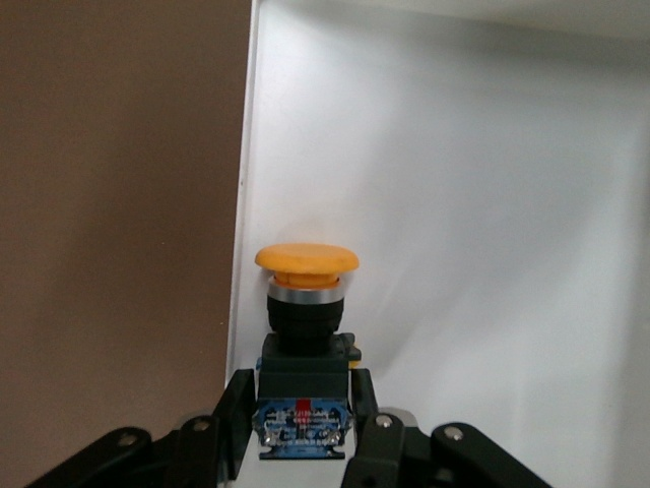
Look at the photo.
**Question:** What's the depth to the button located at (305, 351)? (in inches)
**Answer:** 5.9

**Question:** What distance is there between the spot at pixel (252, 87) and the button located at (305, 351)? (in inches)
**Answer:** 4.5

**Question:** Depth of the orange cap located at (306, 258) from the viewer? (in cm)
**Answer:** 14.8

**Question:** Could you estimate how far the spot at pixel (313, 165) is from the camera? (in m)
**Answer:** 0.176

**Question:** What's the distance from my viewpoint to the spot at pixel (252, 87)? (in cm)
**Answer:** 17.1

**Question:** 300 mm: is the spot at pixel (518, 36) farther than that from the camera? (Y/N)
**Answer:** N

